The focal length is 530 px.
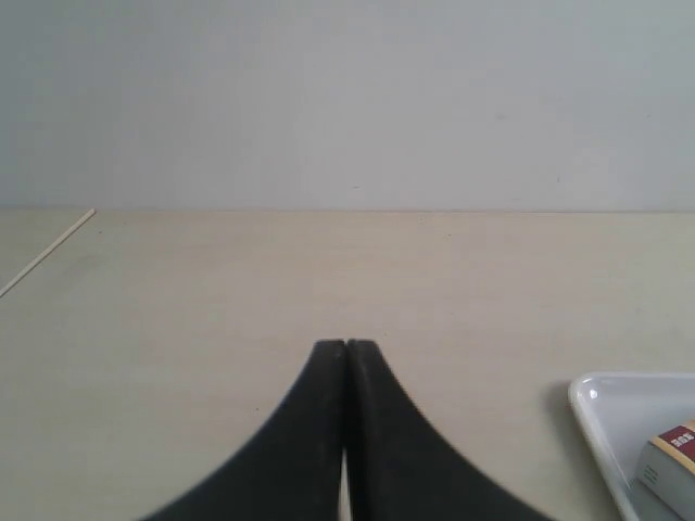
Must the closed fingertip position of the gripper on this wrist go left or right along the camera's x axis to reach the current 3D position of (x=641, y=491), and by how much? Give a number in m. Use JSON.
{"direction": "right", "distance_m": 0.176}

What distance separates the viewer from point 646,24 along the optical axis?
554mm

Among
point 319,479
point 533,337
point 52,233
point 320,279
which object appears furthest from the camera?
point 52,233

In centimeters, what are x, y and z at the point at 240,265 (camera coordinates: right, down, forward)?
(-11.3, 3.1, 57.5)

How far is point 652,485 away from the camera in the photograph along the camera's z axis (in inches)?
12.63

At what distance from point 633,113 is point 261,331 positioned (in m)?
0.474

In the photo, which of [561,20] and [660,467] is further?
[561,20]

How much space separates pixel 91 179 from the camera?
0.669 meters

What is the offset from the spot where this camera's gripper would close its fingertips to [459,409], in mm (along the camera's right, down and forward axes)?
(81, 93, 267)

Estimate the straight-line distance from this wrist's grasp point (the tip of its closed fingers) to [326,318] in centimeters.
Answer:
37.0

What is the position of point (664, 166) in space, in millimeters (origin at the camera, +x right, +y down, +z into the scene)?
(375, -82, 636)

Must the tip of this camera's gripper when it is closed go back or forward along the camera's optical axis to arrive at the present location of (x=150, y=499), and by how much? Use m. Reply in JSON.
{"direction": "forward", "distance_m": 0.207}

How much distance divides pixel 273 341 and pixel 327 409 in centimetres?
38.2

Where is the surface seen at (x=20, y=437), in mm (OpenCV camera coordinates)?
(-224, 139, 372)

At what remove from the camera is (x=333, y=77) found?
59.1cm

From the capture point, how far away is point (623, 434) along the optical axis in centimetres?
36.5

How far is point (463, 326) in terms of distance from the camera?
473mm

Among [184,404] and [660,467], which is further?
[184,404]

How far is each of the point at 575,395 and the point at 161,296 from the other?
14.77 inches

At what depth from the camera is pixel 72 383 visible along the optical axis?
0.418 metres

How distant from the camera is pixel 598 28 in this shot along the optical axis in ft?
1.830

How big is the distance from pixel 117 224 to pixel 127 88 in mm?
170

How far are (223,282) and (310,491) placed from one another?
0.497 meters

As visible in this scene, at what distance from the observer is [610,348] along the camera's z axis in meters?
0.442

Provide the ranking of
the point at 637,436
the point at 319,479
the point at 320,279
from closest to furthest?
the point at 319,479, the point at 637,436, the point at 320,279

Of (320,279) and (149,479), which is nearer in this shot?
(149,479)

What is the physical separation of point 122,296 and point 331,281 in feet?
0.674
